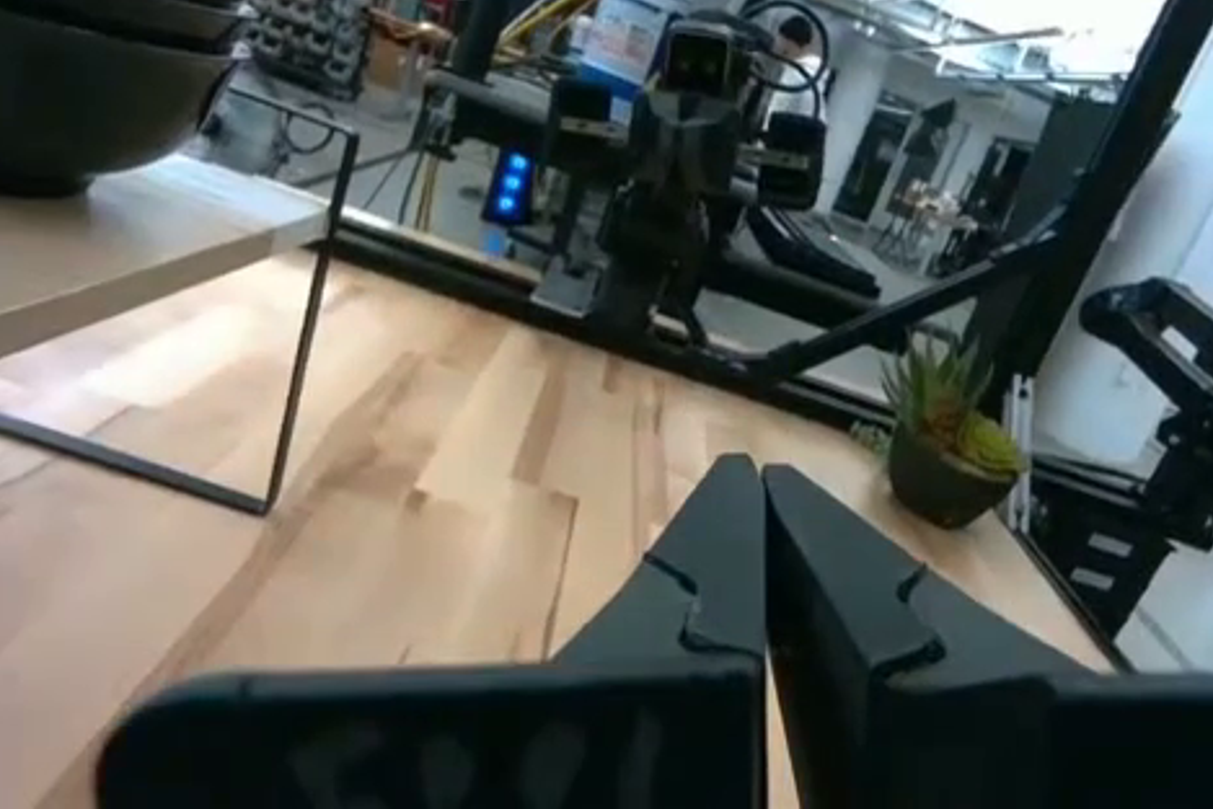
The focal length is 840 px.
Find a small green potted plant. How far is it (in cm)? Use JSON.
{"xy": [953, 451], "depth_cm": 83.9}
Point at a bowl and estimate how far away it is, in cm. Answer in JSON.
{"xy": [16, 102], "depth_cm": 22.2}
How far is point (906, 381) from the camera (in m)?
0.89
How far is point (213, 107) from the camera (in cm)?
27.8
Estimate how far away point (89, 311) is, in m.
0.23
